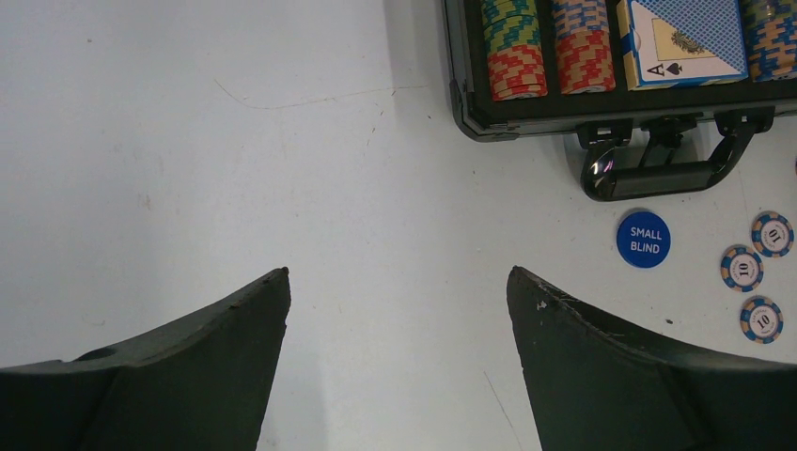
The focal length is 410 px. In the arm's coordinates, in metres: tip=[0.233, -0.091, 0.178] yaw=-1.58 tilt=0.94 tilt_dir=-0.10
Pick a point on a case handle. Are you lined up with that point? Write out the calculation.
Case handle: pixel (610, 183)
Spot straight below the gripper: (374, 264)
Offset right in the picture ≈ 0.185 m
Offset up in the picture ≈ 0.062 m
Picture right, in the arm's axes = (cos(yaw), sin(yaw)) = (cos(-1.58), sin(-1.58)) = (-0.009, -1.000)
Picture up, in the arm's axes = (-sin(yaw), cos(yaw)) = (1.000, -0.009)
Move = offset right × picture right + offset up × picture up = 0.185 × (-0.009, -1.000) + 0.062 × (1.000, -0.009) = (0.060, -0.186) m
New position = tip + move = (0.233, -0.091) + (0.060, -0.186) = (0.293, -0.277) m
Distance to move = √(0.060² + (-0.186)²) = 0.195 m
Lined up (within 0.02 m)? 0.195 ≥ 0.02, so no
